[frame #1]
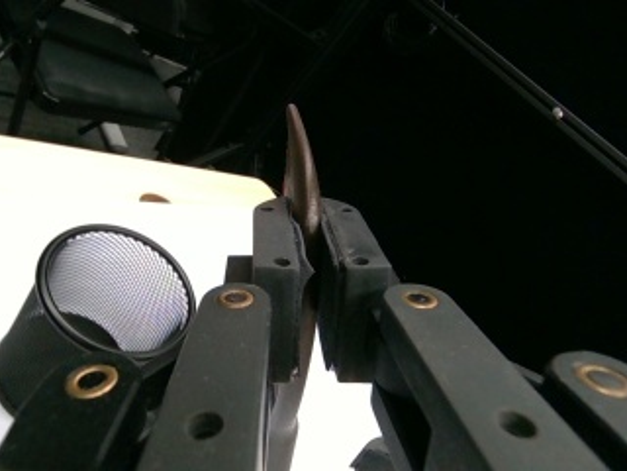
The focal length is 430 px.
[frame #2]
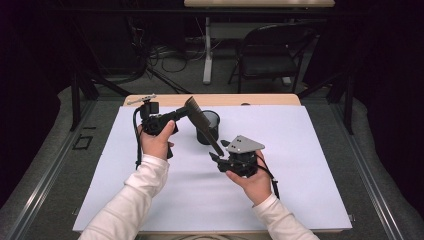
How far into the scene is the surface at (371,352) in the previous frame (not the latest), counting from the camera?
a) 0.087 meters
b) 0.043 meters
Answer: a) 0.087 meters
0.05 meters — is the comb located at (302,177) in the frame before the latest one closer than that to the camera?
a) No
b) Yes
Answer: a) No
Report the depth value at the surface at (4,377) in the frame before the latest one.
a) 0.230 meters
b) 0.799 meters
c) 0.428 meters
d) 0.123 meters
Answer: a) 0.230 meters
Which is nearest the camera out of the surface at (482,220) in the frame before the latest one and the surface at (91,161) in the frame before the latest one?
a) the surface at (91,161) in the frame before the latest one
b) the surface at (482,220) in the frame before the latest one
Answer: a) the surface at (91,161) in the frame before the latest one
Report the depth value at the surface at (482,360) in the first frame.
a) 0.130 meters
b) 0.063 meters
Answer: b) 0.063 meters
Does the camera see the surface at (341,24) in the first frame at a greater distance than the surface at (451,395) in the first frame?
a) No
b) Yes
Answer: b) Yes
